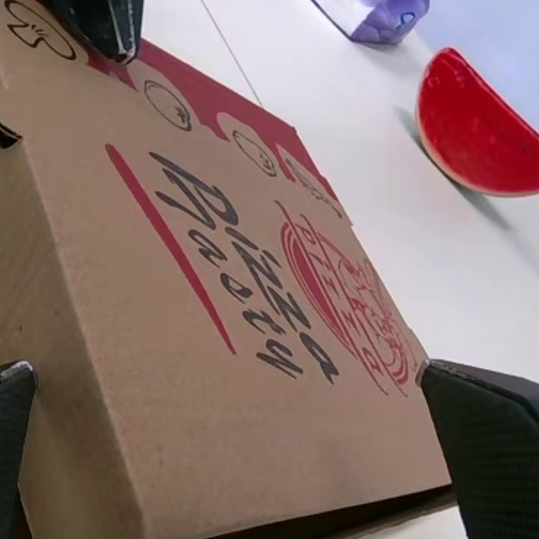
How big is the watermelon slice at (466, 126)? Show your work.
Physical size ≈ 12.3 cm
Opposite edges: (421, 83), (535, 193)
Size in the image = √((535 - 421)² + (193 - 83)²) = 158 px
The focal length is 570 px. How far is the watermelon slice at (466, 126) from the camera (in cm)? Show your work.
Depth = focal length · physical size / size in the image = 570 · 12.3 / 158 = 44.4 cm
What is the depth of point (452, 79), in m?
0.439
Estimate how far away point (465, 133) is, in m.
0.441
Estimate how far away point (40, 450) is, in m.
0.098
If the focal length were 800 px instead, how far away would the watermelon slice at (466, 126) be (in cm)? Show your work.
Depth = focal length · physical size / size in the image = 800 · 12.3 / 158 = 62.3 cm
